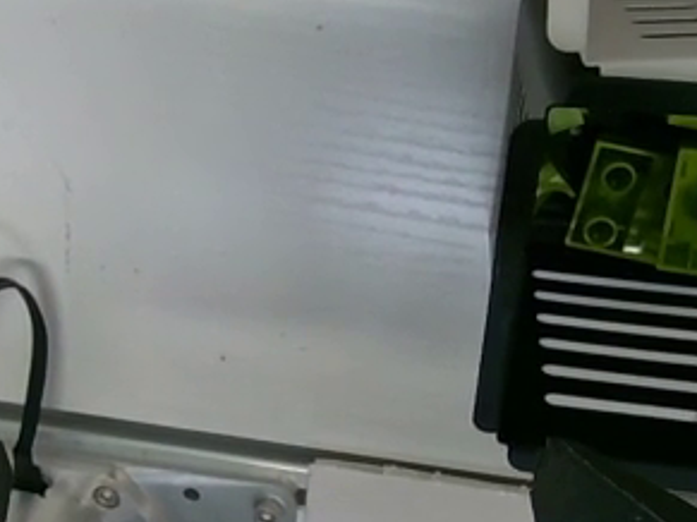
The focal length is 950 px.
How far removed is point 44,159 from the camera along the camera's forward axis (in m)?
0.304

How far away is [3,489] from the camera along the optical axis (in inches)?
5.72

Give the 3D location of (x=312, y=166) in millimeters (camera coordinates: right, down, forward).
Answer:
(-11, -29, 295)

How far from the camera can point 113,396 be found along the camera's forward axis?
1.122 ft

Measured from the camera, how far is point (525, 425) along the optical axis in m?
0.209

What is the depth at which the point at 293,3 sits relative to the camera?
27.4cm

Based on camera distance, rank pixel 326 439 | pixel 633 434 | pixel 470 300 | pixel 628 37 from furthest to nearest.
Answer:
pixel 326 439 → pixel 470 300 → pixel 633 434 → pixel 628 37

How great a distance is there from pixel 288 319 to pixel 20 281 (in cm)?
9.6

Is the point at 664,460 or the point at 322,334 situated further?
the point at 322,334

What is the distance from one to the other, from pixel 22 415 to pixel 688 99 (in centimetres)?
25.9

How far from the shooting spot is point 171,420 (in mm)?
343

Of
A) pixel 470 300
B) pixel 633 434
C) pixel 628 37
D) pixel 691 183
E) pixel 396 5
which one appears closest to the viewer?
pixel 628 37

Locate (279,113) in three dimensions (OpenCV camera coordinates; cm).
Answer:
(-2.1, -4.4, 28.9)

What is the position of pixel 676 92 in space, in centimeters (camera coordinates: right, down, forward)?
(5.6, -2.9, 16.7)

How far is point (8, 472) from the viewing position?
0.494 feet

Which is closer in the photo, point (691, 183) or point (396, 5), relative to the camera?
point (691, 183)

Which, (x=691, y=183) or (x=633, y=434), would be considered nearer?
(x=633, y=434)

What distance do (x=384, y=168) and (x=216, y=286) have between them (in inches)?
2.78

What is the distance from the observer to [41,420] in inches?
13.80

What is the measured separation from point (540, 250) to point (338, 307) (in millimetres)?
69

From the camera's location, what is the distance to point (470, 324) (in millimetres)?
311

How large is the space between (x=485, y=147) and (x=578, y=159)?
0.091 feet

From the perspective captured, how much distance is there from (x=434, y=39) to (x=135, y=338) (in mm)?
146
